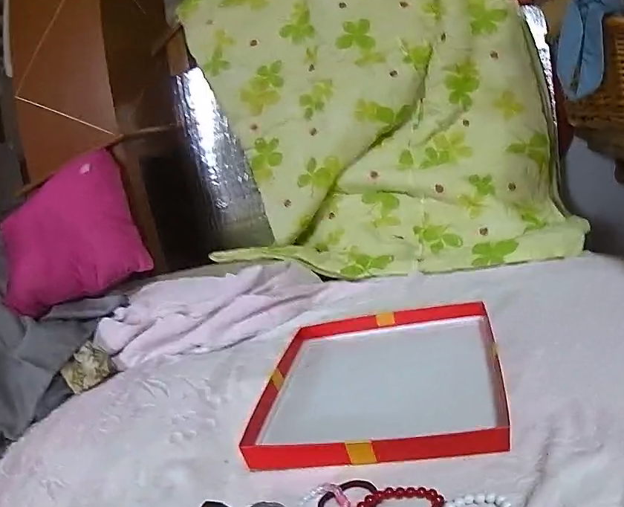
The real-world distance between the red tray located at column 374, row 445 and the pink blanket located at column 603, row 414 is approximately 23.5 cm.
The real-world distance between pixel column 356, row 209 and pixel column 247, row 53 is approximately 53.4 cm.
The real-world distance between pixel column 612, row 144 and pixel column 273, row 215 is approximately 81.8 cm.
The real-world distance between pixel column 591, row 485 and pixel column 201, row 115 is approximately 129.8 cm.
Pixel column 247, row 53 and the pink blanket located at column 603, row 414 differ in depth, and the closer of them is the pink blanket located at column 603, row 414.
